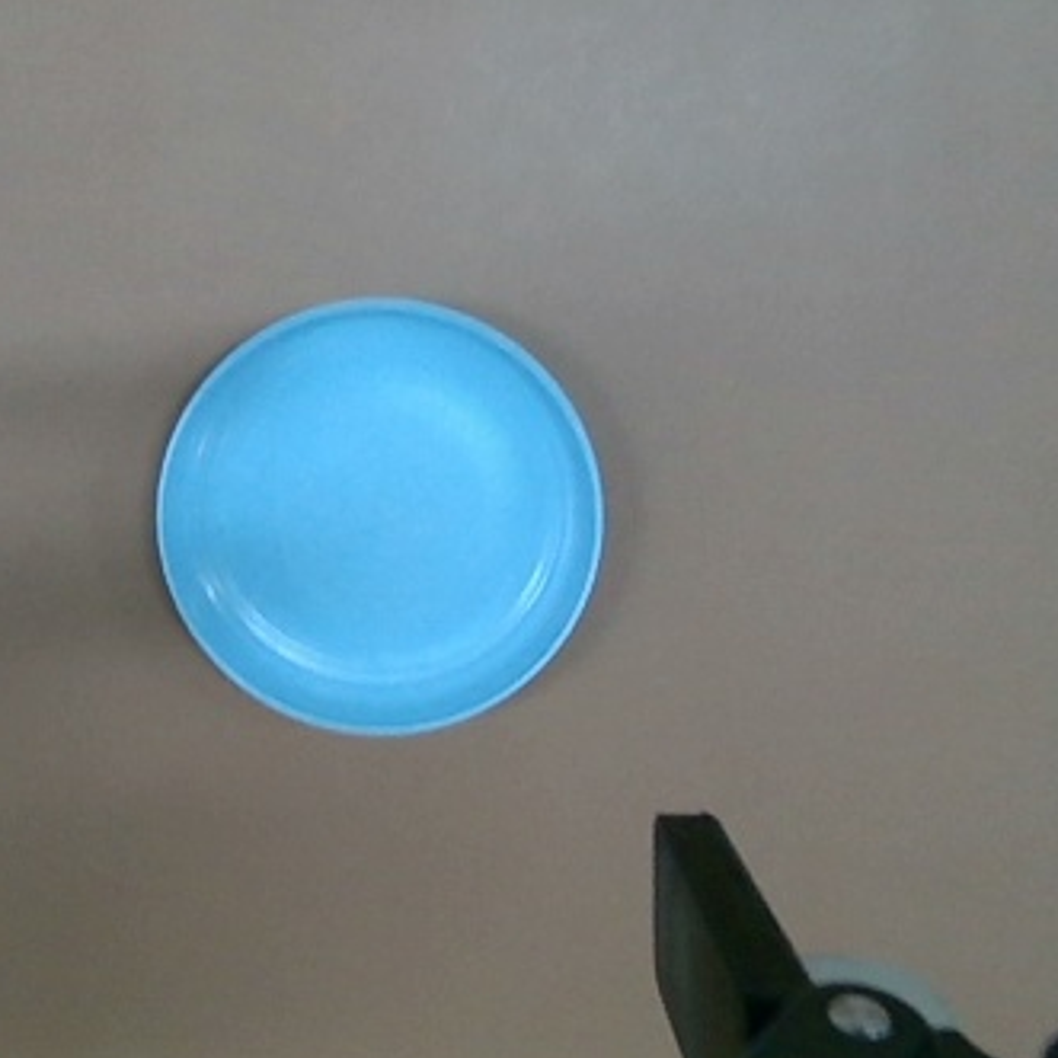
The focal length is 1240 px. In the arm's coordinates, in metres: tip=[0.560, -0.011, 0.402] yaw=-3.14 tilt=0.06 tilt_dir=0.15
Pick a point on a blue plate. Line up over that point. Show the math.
Blue plate: pixel (378, 516)
Where the gripper would land: (398, 406)
Offset right in the image ~ -0.010 m
Offset up in the image ~ -0.051 m
Image right, in the arm's axes = (cos(yaw), sin(yaw)) = (cos(-3.14), sin(-3.14)) = (-1.000, -0.002)
Image up, in the arm's axes = (-sin(yaw), cos(yaw)) = (0.002, -1.000)
Move = offset right * image right + offset up * image up = -0.010 * (-1.000, -0.002) + (-0.051) * (0.002, -1.000) = (0.010, 0.051) m
Target = tip + move = (0.560, -0.011) + (0.010, 0.051) = (0.570, 0.040) m
Length of the move = sqrt(0.010**2 + 0.051**2) = 0.052 m
Lined up before the move (within 0.02 m)? 0.052 >= 0.02, so no
